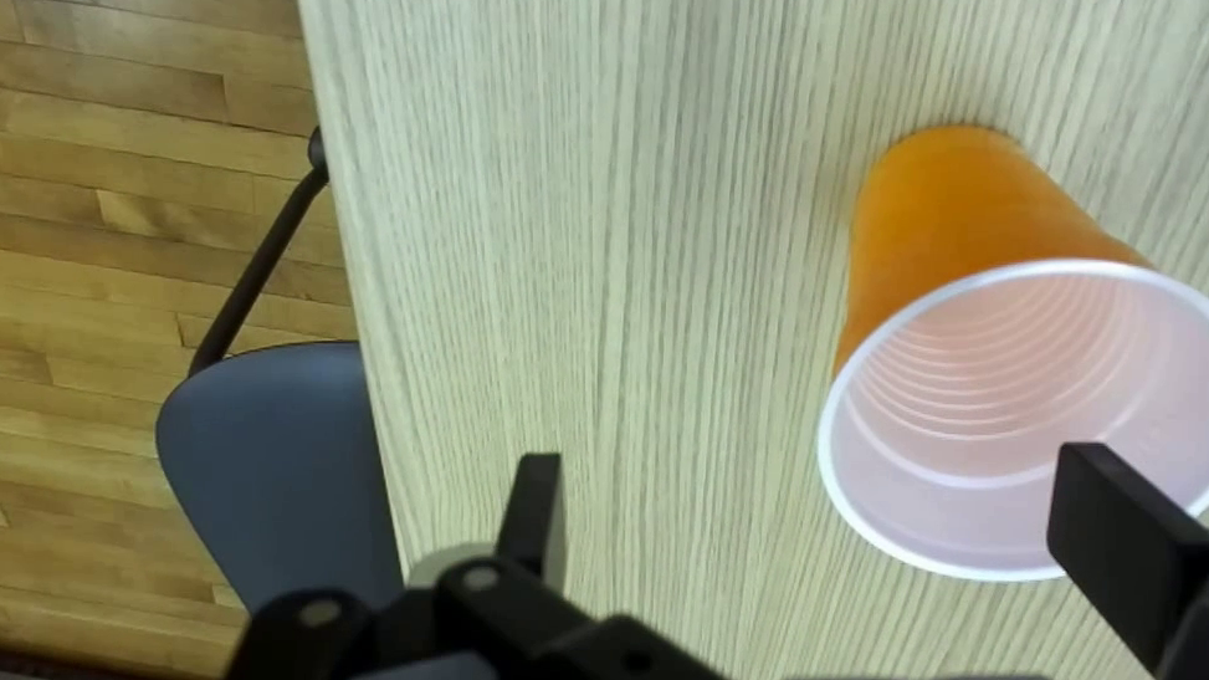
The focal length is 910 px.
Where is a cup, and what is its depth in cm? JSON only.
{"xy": [1024, 343], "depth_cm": 25.3}
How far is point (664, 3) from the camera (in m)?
0.27
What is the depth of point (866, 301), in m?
0.21
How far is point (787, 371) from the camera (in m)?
0.34
